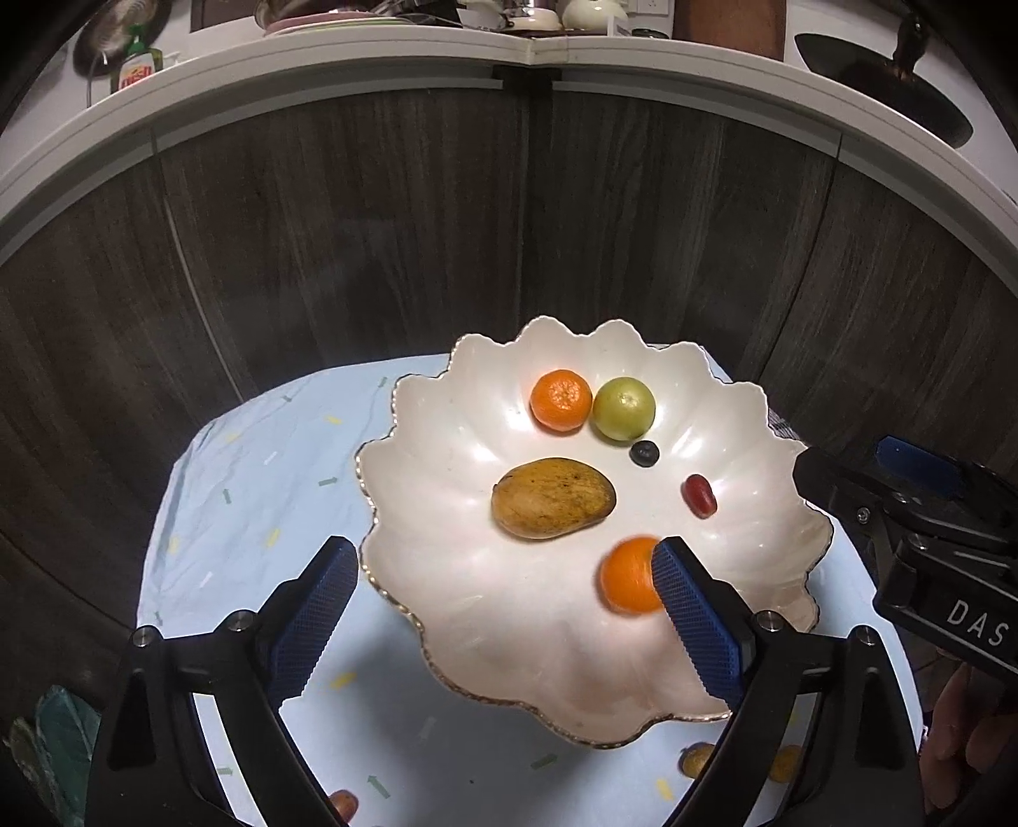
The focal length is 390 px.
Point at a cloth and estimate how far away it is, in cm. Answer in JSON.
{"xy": [254, 483], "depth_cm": 26.3}
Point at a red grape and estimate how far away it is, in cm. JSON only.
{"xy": [699, 495], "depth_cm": 24.8}
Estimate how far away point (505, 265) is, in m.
0.558
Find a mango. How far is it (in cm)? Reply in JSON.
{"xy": [553, 497], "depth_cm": 22.2}
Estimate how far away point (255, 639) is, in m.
0.061
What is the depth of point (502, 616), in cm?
20.3
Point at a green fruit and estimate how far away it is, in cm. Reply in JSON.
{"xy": [623, 408], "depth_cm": 26.9}
